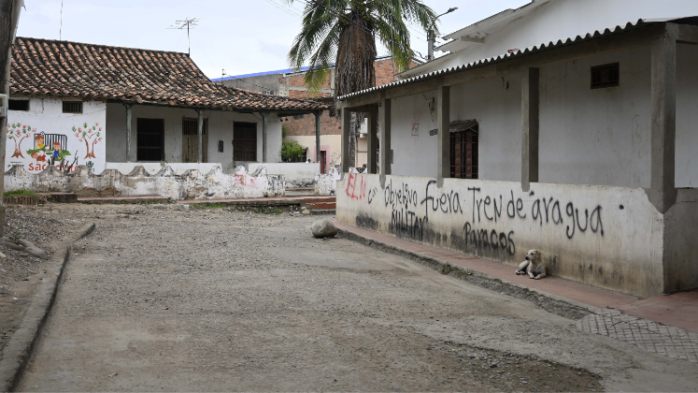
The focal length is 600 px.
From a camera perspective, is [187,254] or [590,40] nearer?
[590,40]

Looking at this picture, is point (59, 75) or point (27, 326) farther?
point (59, 75)

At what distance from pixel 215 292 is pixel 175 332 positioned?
1.72 m

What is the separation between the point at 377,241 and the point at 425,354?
6527 mm

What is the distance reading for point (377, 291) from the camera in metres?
7.14

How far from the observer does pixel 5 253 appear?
767cm

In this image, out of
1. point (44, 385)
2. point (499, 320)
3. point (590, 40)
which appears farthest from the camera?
point (590, 40)

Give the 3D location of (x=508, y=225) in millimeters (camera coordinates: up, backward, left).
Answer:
(-397, -8422, -2228)

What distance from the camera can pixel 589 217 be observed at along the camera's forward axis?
22.7 feet

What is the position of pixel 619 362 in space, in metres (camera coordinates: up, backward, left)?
(-1.24, -4.52, -2.03)

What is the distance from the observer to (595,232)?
22.4 feet

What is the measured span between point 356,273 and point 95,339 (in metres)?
4.14

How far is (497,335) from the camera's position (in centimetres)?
527

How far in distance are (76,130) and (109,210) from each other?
561cm

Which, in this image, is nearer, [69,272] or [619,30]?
[619,30]

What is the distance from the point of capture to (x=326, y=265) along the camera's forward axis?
9.06 metres

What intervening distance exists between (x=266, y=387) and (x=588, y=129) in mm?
6703

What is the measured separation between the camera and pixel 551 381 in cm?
413

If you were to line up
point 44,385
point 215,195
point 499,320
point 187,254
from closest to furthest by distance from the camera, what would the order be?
point 44,385 → point 499,320 → point 187,254 → point 215,195

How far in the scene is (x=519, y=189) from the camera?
8211 millimetres

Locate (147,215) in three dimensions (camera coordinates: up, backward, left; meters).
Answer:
(-0.48, -15.27, 5.10)

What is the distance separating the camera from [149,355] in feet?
14.8

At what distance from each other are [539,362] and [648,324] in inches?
56.2
